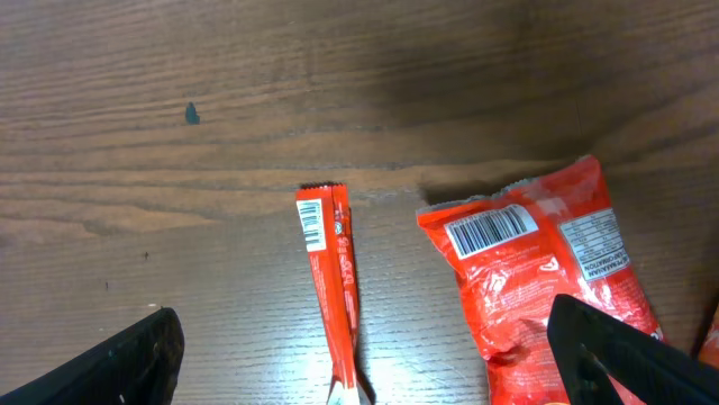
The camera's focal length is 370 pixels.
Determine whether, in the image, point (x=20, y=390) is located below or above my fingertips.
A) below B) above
A) below
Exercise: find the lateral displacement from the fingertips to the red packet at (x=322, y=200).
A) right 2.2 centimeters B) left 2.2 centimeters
B) left 2.2 centimeters
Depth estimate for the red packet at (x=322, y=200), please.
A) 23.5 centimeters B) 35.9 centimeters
A) 23.5 centimeters
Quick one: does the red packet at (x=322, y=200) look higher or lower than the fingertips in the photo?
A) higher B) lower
A) higher
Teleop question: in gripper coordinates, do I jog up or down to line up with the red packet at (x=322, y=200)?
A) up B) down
B) down
